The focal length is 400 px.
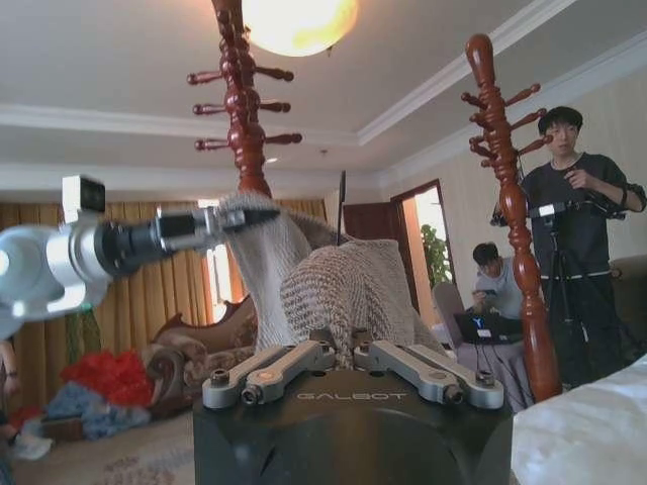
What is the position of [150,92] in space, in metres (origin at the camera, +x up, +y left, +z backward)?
(1.202, 1.322, -3.086)

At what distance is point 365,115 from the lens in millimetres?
3993

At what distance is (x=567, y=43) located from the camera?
2.878 meters

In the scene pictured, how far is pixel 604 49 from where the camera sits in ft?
9.995

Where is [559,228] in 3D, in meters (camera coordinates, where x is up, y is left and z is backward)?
(0.085, -1.224, -2.000)

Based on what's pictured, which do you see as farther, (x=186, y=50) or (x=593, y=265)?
(x=186, y=50)

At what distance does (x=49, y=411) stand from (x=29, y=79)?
267.4 centimetres

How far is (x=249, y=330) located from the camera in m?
4.616

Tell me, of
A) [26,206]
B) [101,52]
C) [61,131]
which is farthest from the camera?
[26,206]

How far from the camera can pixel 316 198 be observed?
5.881 metres

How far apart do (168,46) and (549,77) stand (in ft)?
10.177

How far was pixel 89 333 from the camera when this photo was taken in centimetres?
435.2

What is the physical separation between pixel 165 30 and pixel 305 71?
1.056m

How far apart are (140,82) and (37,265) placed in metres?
2.987

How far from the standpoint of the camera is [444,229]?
16.170 ft

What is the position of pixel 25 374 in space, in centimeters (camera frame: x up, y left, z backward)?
(-131.6, 298.7, -400.3)

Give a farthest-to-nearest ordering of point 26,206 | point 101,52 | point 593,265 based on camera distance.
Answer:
point 26,206
point 101,52
point 593,265

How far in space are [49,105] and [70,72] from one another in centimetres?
56.0

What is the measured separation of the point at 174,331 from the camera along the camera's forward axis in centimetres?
434.0

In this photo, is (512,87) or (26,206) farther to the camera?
(26,206)

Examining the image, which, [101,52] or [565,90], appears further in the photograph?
[565,90]

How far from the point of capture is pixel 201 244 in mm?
400

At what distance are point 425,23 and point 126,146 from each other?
281.1 centimetres
